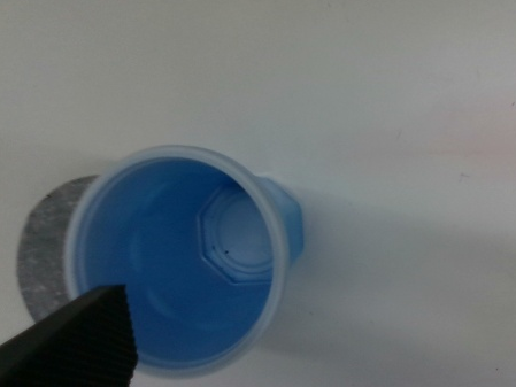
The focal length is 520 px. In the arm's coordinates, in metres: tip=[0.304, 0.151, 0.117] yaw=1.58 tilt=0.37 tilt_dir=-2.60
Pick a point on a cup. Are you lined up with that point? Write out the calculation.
Cup: pixel (182, 273)
Where the gripper would land: (397, 240)
Error right in the picture ~ -0.090 m
Error up in the picture ~ -0.013 m
Picture right, in the arm's axes = (cos(yaw), sin(yaw)) = (cos(1.58), sin(1.58)) = (-0.009, 1.000)
Picture up, in the arm's axes = (-sin(yaw), cos(yaw)) = (-1.000, -0.009)
Move = error right * picture right + error up * picture up = -0.090 * (-0.009, 1.000) + (-0.013) * (-1.000, -0.009) = (0.014, -0.090) m
Goal = tip + move = (0.304, 0.151) + (0.014, -0.090) = (0.318, 0.061) m
Length of the move = sqrt(0.014**2 + (-0.090)**2) = 0.091 m
Lined up (within 0.02 m)? 0.091 >= 0.02, so no
